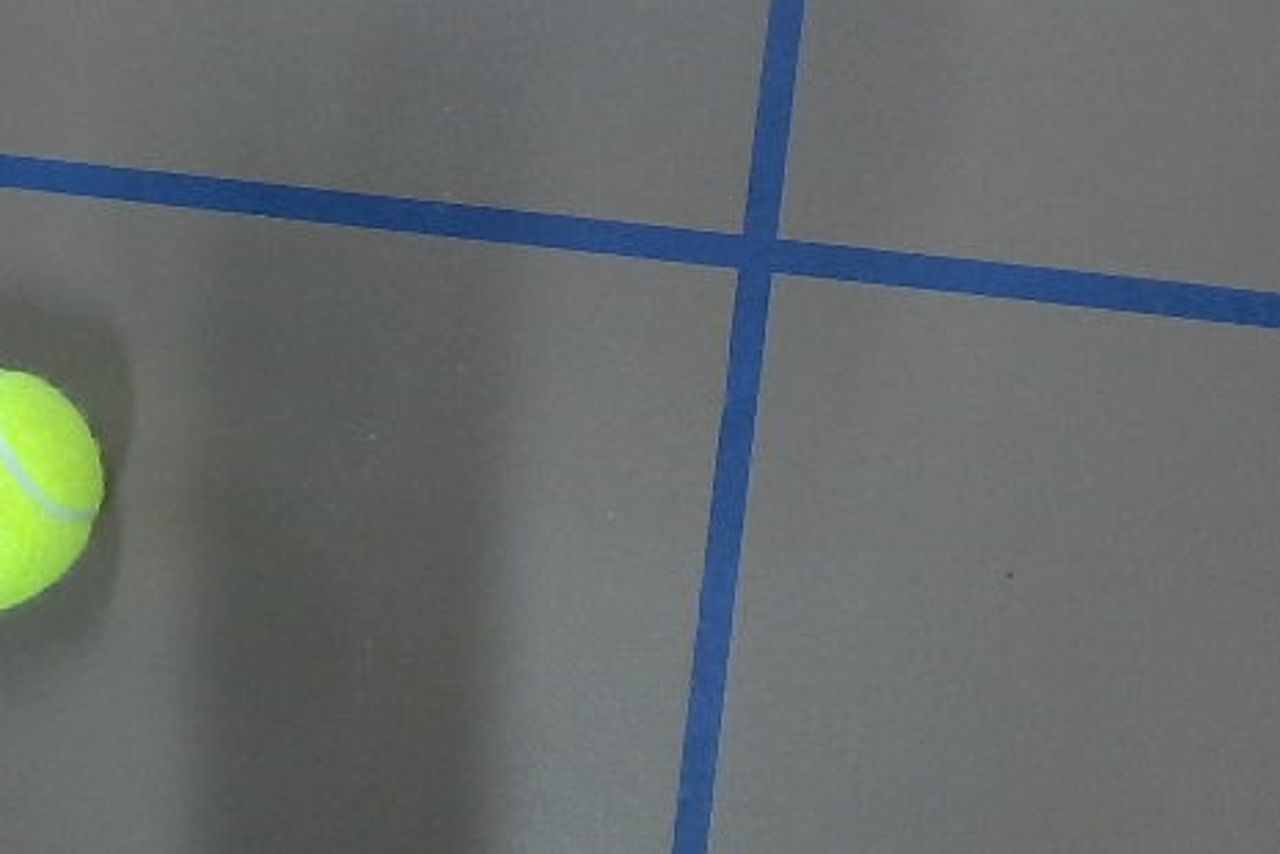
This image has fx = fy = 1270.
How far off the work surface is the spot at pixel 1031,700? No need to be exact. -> It's 0 mm up.
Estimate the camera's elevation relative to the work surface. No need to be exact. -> It's 382 mm up.
